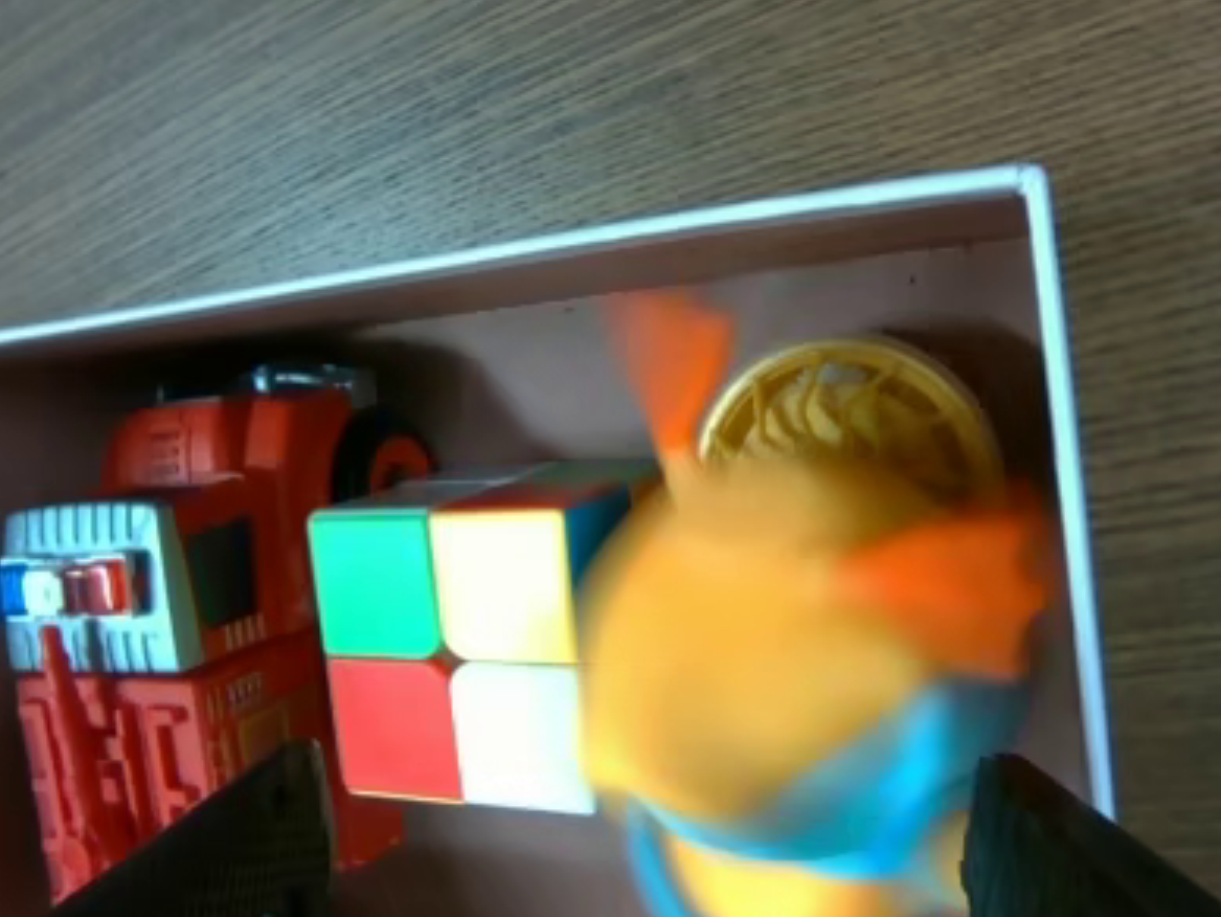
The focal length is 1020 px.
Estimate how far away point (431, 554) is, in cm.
16.1
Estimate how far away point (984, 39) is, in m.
0.173
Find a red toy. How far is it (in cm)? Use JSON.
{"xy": [152, 579], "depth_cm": 16.1}
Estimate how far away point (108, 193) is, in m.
0.246
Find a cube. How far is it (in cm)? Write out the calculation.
Position in the image: (513, 698)
Edge pixels: (524, 667), (524, 808)
Size in the image = 808 - 667 = 141 px
Physical size ~ 2.3 cm
Distance from the camera = focal length * physical size / size in the image = 1020 * 2.3 / 141 = 16.6 cm
